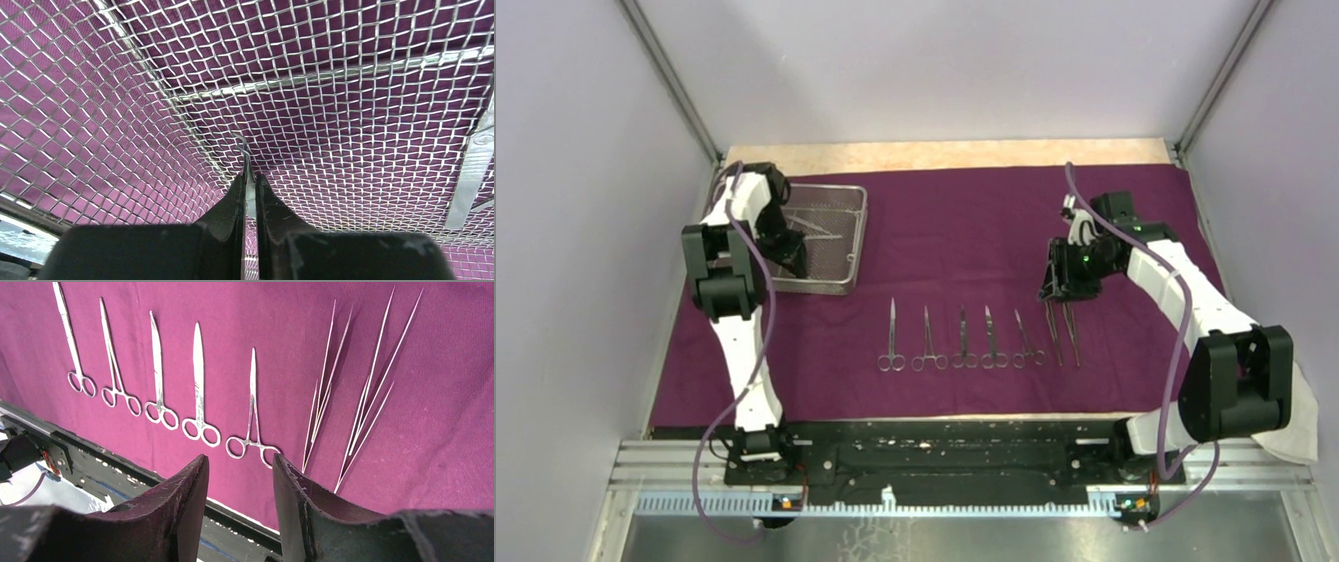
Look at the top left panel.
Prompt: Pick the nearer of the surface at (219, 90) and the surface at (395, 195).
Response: The surface at (219, 90).

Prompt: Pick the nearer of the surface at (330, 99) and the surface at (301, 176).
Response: The surface at (330, 99).

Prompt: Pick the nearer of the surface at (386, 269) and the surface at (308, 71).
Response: The surface at (386, 269).

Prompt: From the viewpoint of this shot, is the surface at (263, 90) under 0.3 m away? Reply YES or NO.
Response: YES.

